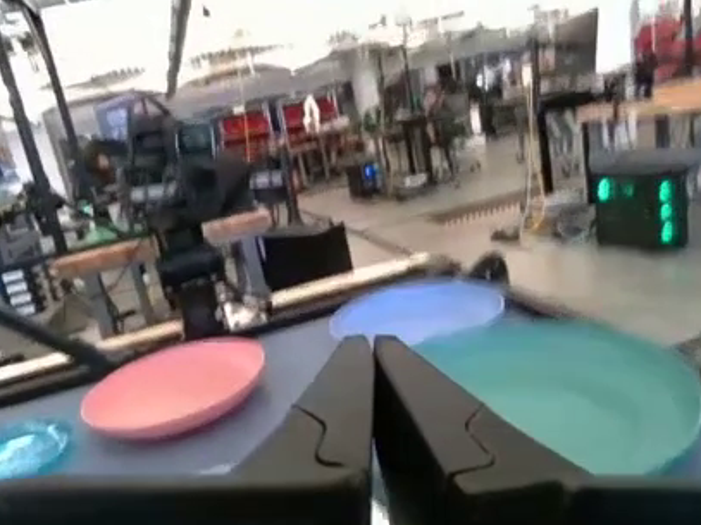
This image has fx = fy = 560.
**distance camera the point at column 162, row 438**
Its depth is about 525 mm.

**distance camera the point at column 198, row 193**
Its depth is about 538 mm.

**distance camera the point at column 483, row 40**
Its depth is about 5608 mm.

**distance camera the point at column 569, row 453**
Its depth is about 401 mm.

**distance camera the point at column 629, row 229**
Its depth is about 3862 mm.

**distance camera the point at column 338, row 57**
Its depth is about 5607 mm.

